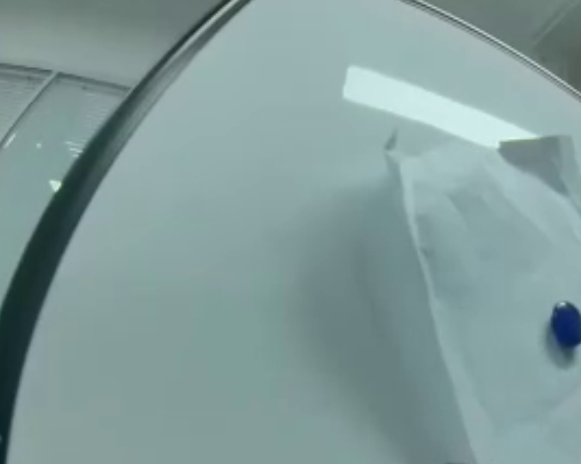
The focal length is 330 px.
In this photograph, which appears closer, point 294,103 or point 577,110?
point 294,103

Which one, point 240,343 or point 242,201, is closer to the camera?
point 240,343

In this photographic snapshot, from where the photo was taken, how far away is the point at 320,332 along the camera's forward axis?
0.433 ft

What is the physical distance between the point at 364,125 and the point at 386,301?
116 mm

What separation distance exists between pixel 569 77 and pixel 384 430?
2.49m

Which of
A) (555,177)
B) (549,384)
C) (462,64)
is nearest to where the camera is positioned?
(549,384)

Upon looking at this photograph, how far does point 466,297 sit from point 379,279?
46 millimetres

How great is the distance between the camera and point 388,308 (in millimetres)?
140

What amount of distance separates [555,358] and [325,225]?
14.5cm

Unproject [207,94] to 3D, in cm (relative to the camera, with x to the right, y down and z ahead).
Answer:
(-5.0, -7.8, 20.2)

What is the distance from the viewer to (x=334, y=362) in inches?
4.93

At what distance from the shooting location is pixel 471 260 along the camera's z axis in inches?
6.08

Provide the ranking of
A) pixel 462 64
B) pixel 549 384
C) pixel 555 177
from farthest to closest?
1. pixel 462 64
2. pixel 555 177
3. pixel 549 384

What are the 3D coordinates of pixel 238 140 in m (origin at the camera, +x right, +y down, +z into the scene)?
(-0.028, -0.047, 0.185)

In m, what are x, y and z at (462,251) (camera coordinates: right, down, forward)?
(0.088, 0.008, 0.157)

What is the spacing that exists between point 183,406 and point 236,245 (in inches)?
2.66

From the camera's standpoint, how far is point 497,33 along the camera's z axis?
1.65 metres

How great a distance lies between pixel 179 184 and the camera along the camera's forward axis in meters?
0.17

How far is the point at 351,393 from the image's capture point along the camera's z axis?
0.12m

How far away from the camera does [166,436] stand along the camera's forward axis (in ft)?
0.35

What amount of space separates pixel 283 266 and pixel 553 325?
15.1cm

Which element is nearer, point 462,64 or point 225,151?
point 225,151

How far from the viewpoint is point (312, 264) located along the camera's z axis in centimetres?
14.9
